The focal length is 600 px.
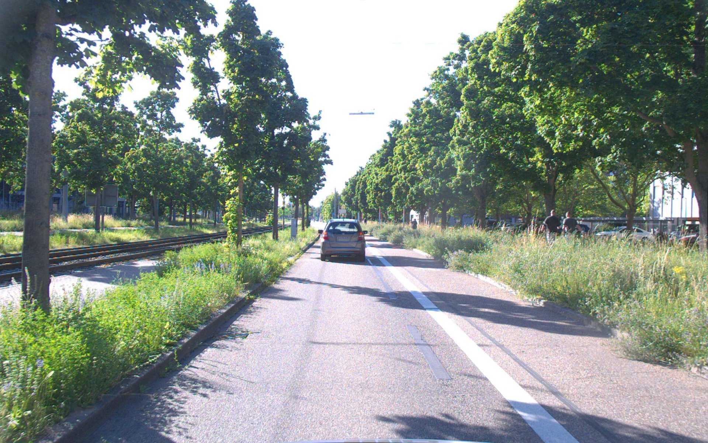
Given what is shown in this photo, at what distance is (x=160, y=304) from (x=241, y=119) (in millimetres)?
10018

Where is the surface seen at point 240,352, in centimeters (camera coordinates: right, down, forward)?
(-138, 149, 692)

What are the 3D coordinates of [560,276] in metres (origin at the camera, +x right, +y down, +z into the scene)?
(3.69, 1.03, 10.94)

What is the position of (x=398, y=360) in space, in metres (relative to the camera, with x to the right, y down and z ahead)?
(0.43, 1.50, 6.58)

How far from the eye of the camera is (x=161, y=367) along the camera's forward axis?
230 inches

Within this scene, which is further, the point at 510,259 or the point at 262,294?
the point at 510,259

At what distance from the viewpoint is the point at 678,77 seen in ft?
62.0

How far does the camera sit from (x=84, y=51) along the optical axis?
20.4ft

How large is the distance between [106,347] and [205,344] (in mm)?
2627

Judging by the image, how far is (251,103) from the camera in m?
16.3

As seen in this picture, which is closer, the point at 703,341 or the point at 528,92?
the point at 703,341

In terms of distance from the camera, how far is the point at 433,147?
3999 centimetres

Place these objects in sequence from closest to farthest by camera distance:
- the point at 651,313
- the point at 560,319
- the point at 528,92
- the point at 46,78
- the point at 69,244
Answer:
the point at 46,78 → the point at 651,313 → the point at 560,319 → the point at 528,92 → the point at 69,244

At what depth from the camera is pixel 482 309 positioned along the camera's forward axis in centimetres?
1049

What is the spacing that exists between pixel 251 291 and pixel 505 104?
2247 centimetres

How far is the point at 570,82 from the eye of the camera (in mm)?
16725

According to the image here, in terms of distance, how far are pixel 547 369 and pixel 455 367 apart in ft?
3.15

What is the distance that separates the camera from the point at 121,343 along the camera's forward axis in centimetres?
513

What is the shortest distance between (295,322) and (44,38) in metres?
4.96

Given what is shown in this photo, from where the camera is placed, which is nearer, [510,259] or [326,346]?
[326,346]

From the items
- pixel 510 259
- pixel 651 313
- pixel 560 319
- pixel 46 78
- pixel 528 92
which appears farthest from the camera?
pixel 528 92

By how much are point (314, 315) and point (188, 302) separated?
87.4 inches

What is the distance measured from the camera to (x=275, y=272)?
51.0 feet
